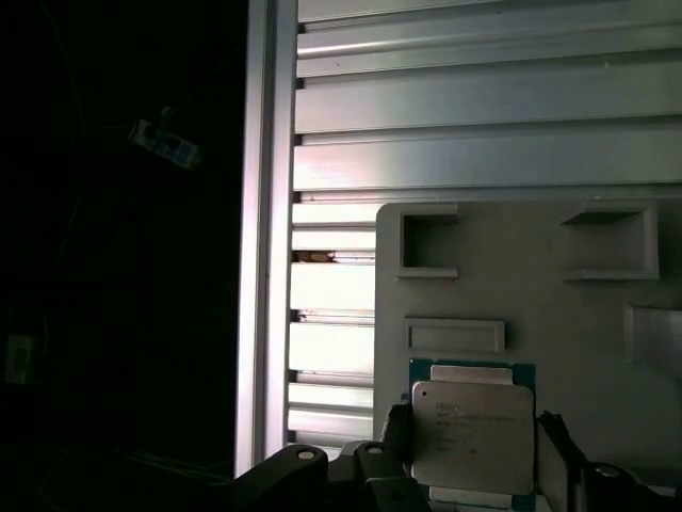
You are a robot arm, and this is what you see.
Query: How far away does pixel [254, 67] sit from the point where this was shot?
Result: 28.7 centimetres.
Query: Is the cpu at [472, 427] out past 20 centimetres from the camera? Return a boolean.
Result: false
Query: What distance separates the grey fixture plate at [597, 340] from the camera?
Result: Somewhere near 23.0 centimetres.
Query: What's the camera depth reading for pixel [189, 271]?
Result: 110.3 centimetres, roughly.
